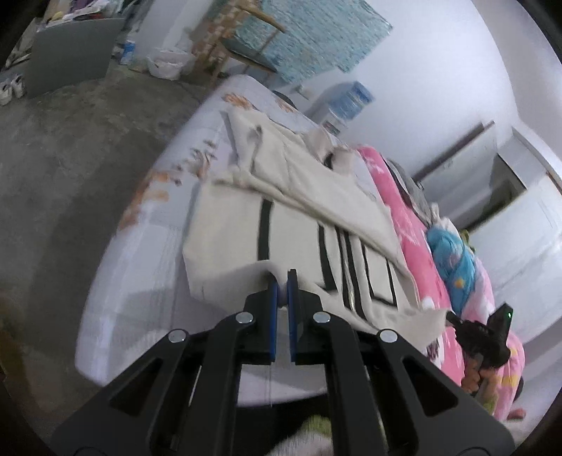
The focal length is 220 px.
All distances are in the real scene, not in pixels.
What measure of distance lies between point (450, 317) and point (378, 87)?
213.7 cm

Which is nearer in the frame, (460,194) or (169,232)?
(169,232)

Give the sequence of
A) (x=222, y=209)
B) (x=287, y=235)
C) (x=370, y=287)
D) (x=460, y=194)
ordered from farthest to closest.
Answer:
(x=460, y=194), (x=370, y=287), (x=287, y=235), (x=222, y=209)

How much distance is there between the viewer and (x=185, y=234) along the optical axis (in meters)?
0.196

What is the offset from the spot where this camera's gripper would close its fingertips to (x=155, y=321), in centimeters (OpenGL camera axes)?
(-10.1, -4.3, -0.6)

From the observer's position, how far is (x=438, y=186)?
239.1 centimetres

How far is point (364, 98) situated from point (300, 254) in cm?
189.8

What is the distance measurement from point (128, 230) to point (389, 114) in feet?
7.931

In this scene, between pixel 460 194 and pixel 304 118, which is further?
pixel 460 194

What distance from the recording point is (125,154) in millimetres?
671

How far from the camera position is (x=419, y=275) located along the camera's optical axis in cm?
52.2

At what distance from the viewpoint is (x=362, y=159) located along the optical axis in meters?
0.822

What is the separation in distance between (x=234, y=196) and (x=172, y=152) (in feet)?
0.354

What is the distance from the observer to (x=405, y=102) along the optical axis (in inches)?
67.90

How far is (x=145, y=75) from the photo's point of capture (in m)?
0.942

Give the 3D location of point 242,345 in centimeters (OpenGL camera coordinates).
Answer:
(-1.4, -4.3, -6.6)

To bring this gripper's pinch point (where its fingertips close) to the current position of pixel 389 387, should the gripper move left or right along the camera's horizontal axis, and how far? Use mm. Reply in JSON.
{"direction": "right", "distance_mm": 33}

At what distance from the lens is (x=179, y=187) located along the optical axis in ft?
0.717

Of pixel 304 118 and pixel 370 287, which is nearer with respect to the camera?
pixel 370 287

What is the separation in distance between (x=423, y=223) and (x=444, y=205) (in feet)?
8.001

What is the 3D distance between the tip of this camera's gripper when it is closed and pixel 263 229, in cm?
13.7

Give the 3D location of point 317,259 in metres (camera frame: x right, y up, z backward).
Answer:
(0.049, -0.050, -0.300)

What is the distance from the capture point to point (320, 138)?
20.37 inches

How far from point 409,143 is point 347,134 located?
78.3cm

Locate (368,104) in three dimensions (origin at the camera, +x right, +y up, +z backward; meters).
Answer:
(0.804, 1.122, -1.685)

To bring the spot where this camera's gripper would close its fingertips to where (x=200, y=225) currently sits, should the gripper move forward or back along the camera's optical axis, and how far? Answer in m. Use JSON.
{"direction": "forward", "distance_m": 0.075}

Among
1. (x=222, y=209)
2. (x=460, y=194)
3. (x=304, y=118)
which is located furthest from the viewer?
(x=460, y=194)
